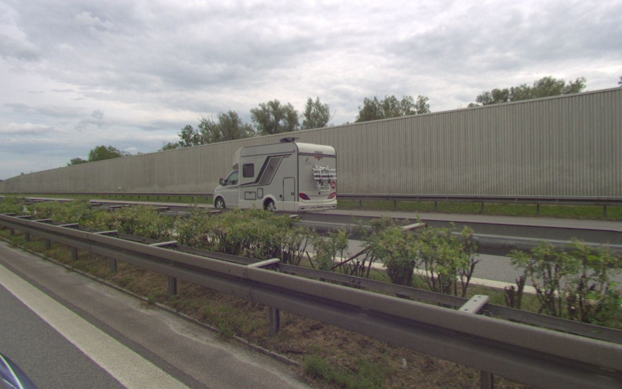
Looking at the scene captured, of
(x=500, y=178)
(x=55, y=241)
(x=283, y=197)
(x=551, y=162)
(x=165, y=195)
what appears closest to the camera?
(x=55, y=241)

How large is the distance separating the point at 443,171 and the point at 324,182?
26.2ft

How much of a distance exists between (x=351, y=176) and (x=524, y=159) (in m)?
8.44

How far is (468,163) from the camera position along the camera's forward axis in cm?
1715

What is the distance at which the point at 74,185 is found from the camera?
5796 cm

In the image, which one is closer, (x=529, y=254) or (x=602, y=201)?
(x=529, y=254)

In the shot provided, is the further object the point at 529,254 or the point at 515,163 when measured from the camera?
the point at 515,163

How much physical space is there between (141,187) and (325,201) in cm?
3314

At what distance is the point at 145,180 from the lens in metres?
39.8

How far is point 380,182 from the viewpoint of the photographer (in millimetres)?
12448

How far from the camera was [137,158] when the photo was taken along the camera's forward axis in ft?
135

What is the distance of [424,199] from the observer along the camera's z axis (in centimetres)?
1674

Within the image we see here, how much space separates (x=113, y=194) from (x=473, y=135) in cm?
3665

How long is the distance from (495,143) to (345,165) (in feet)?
27.1

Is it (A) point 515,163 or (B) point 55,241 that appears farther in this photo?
(A) point 515,163

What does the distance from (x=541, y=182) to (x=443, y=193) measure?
410 cm

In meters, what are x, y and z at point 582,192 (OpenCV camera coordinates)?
(10.22, -0.07, 14.34)

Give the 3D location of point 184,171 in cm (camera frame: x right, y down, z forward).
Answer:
(-1093, -193, 3414)

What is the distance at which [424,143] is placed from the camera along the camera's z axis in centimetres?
1849

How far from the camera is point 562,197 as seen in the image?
43.1ft

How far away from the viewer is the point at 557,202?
43.7 ft

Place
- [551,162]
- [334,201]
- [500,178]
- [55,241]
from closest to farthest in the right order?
1. [55,241]
2. [334,201]
3. [551,162]
4. [500,178]

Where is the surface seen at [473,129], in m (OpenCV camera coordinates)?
(7.19, -2.79, 16.94)
